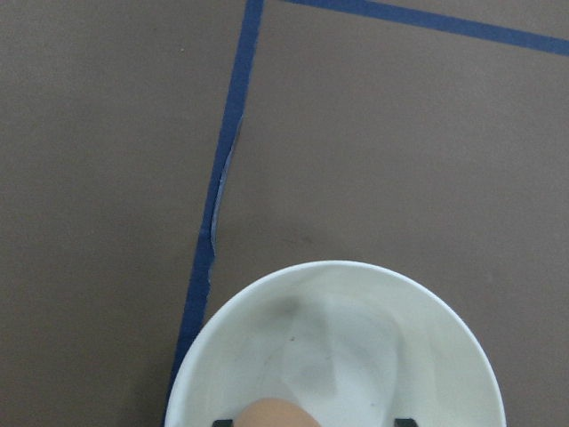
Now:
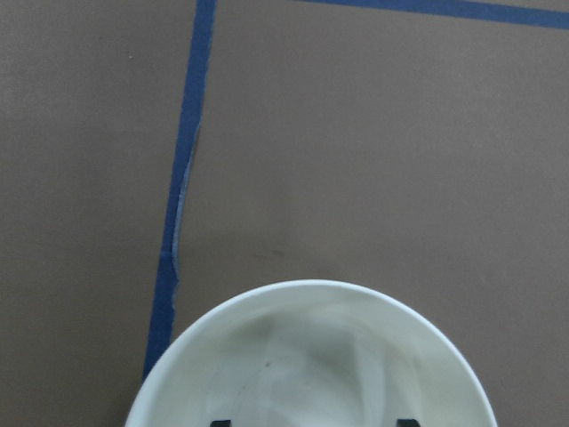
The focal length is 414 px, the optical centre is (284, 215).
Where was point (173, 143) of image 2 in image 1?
[217, 132]
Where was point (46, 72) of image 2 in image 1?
[103, 56]
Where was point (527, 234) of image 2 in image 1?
[530, 239]
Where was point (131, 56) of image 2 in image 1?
[182, 48]
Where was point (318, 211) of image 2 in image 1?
[345, 204]
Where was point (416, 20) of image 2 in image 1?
[443, 38]
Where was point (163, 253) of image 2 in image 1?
[202, 231]
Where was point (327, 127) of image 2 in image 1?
[358, 128]
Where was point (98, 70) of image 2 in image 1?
[151, 59]
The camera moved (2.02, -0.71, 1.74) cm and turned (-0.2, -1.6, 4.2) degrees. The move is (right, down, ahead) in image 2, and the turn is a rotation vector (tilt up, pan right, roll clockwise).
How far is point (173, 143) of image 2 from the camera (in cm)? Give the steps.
Same point in image 1: (217, 132)
Lens distortion: small
With the camera's turn undone = (217, 132) rotated by (0.2, 1.6, -4.2) degrees = (223, 136)
Disparity in x = 223 - 173 = 50 px
Pixels from centre = 223 - 284 = -61 px
Depth = (focal length · move right - pixels from centre · move ahead) / disparity = (414 · 2.02 - (-61) · 1.74) / 50 = (836.28 - (-106.14)) / 50 = 942.42 / 50 = 18.8 cm
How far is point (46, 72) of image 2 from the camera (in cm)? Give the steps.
Same point in image 1: (103, 56)
Lens distortion: small
With the camera's turn undone = (103, 56) rotated by (0.2, 1.6, -4.2) degrees = (105, 69)
Disparity in x = 105 - 46 = 59 px
Pixels from centre = 105 - 284 = -179 px
Depth = (focal length · move right - pixels from centre · move ahead) / disparity = (414 · 2.02 - (-179) · 1.74) / 59 = (836.28 - (-311.46)) / 59 = 1147.74 / 59 = 19.5 cm
